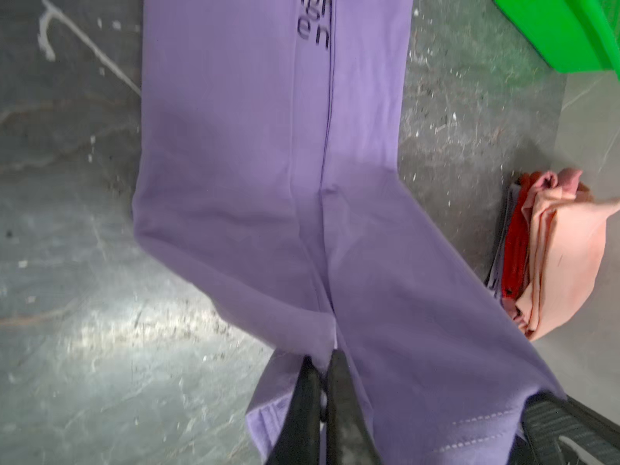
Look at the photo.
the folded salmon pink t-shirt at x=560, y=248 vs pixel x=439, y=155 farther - The folded salmon pink t-shirt at x=560, y=248
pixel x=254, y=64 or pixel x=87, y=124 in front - Pixel x=87, y=124
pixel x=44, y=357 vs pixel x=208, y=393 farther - Pixel x=208, y=393
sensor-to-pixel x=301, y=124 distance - 20.8 centimetres
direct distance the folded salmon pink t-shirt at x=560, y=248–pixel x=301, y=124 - 43.5 centimetres
